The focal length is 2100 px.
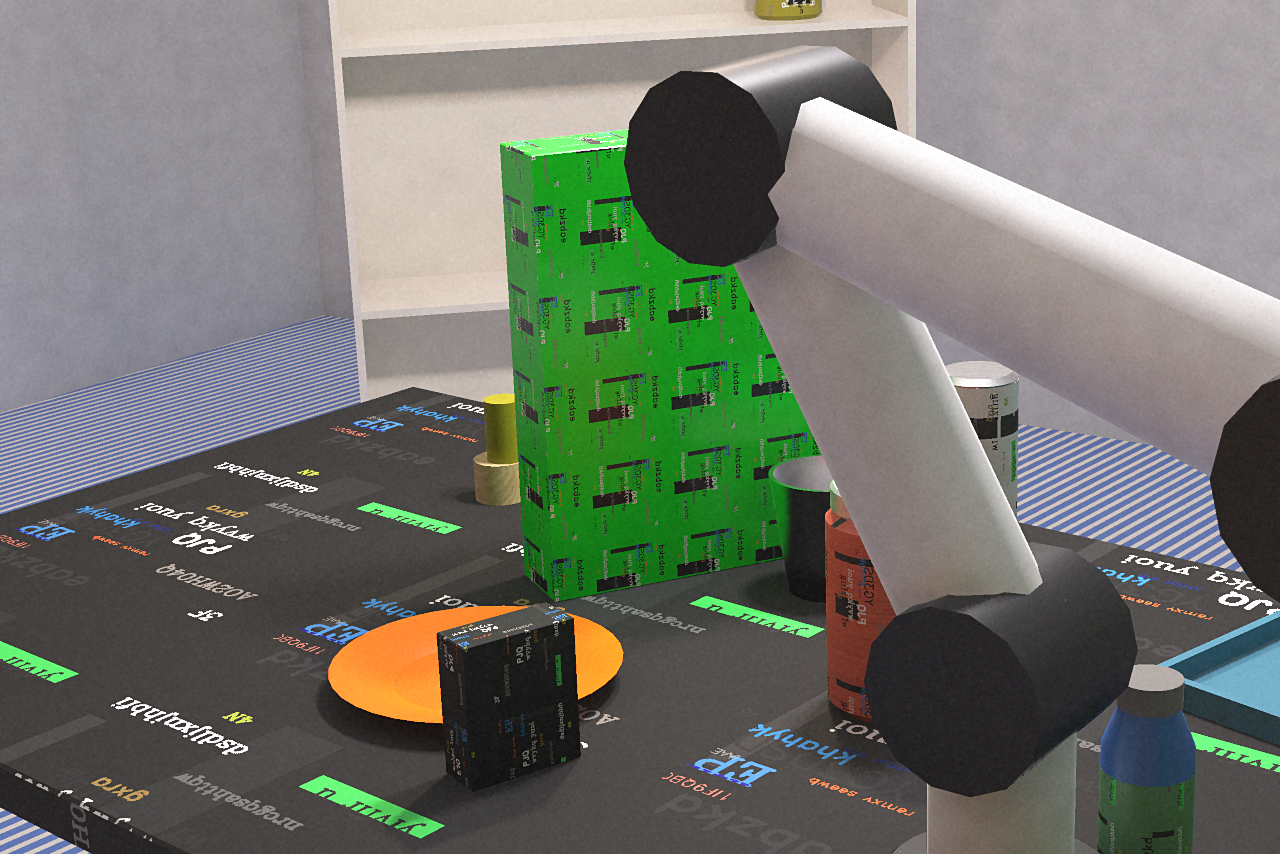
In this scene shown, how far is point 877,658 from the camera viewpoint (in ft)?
2.915

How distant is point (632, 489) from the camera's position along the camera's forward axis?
1365 millimetres

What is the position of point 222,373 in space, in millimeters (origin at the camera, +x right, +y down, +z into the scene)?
(-960, -123, 4837)

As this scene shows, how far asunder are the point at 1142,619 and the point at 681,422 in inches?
12.43

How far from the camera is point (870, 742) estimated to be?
1148mm

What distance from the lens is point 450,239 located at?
9.018 ft

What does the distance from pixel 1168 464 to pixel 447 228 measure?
1755mm

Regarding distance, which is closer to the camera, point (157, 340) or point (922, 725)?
point (922, 725)

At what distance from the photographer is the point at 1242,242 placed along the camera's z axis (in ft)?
12.613

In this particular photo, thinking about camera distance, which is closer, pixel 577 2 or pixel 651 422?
pixel 651 422

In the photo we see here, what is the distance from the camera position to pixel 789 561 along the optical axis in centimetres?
135.1

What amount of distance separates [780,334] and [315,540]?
67.9 centimetres

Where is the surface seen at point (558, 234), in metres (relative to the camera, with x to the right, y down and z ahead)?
(-0.050, -0.119, 1.299)

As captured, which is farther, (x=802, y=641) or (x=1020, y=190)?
(x=802, y=641)

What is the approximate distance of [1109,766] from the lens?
0.956 m

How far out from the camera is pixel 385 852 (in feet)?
3.444

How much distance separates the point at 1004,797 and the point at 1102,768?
95 millimetres
